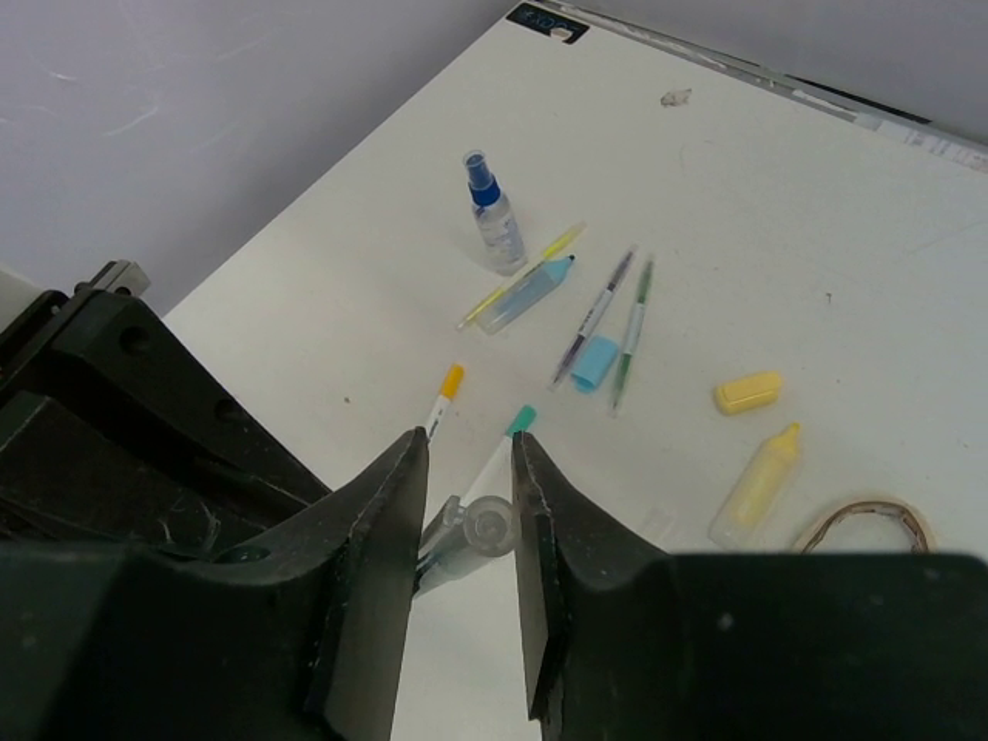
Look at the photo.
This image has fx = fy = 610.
Input: I need to line up with the pen @ <595, 315>. How far sideways? Reply in plain English.
Output: Best guess: 3.5 in to the right.
Input: you're the gripper. is the blue-capped bottle @ <491, 207> less than 8 in from your fingertips?
Output: No
Input: What's the approach-axis offset to the teal-capped marker @ <527, 416> from the fingertips? Reply in plain English.
Output: The teal-capped marker @ <527, 416> is 8.0 in ahead.
